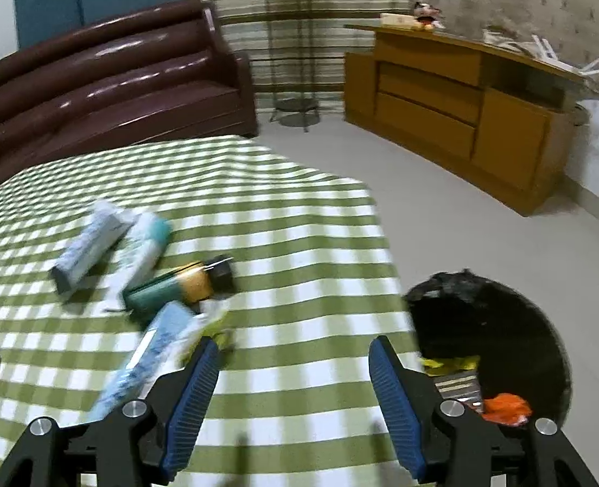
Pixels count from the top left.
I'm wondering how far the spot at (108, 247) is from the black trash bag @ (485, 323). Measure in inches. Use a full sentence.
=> As the crow flies, the black trash bag @ (485, 323) to the spot at (108, 247) is 15.3 inches.
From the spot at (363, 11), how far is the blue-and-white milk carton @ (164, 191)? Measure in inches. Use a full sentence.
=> There isn't a blue-and-white milk carton in this view.
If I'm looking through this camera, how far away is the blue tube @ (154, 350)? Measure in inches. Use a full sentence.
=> The estimated depth of the blue tube @ (154, 350) from the camera is 6.2 inches.
